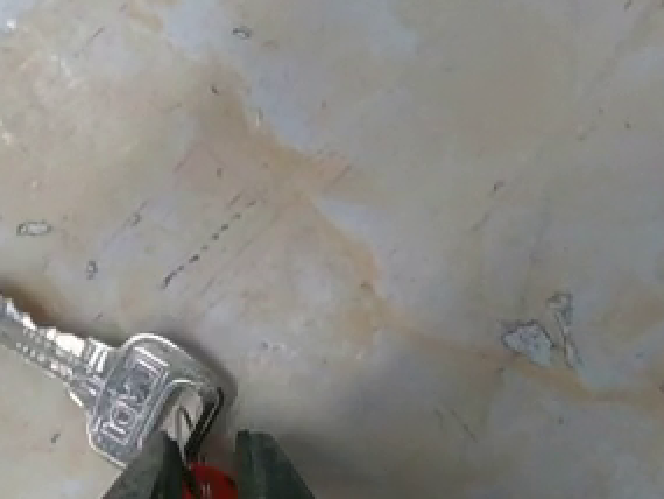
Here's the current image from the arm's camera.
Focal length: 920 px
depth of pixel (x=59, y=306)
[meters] about 0.157 m
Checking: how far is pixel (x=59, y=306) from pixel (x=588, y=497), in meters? about 0.093 m
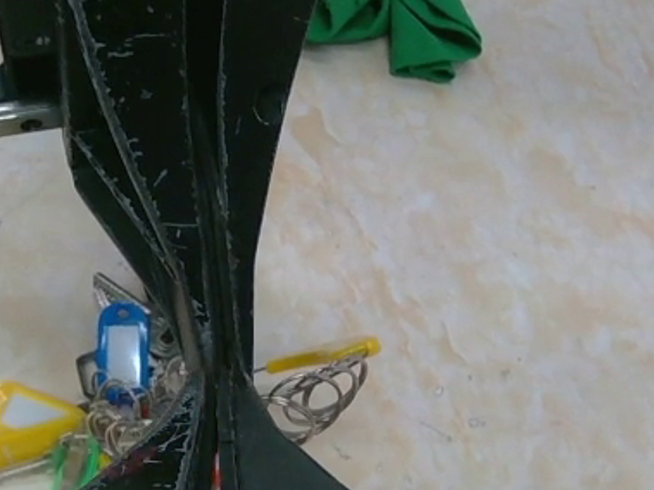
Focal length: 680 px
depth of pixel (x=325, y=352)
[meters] about 0.342 m
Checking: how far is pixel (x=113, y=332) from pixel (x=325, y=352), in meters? about 0.107 m
